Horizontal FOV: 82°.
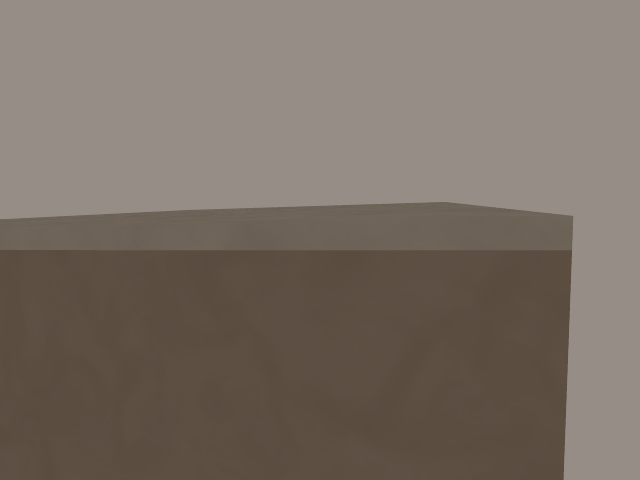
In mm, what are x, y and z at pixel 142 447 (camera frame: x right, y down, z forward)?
(-750, 877, 1551)

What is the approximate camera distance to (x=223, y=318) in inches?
54.54

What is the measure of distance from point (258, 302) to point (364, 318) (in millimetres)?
389

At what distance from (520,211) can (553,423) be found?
0.76m

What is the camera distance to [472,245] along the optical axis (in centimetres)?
113.6

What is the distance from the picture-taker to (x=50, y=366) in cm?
163.2

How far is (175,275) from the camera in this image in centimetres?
141.8

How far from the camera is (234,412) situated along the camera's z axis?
1418 millimetres

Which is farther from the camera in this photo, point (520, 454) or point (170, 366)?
point (170, 366)

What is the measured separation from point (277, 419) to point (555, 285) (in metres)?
1.05

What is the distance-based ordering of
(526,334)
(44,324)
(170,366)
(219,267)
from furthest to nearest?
1. (44,324)
2. (170,366)
3. (219,267)
4. (526,334)

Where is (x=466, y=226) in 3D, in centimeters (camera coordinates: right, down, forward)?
(45.3, -4.2, 113.5)

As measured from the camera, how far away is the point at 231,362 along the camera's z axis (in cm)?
139.7

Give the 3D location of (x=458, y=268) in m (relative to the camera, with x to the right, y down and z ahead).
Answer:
(0.435, 0.090, 1.154)

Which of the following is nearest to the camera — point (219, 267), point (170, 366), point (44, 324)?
point (219, 267)

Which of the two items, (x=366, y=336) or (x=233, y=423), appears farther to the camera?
(x=233, y=423)

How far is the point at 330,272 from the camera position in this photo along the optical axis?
1.26 meters

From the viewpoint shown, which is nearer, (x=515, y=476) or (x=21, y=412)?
(x=515, y=476)

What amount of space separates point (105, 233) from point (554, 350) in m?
1.66

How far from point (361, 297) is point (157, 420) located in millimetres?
1018

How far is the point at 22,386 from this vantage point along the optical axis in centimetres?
168.9

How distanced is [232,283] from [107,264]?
0.56m

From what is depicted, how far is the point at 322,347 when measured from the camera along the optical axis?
129.8cm
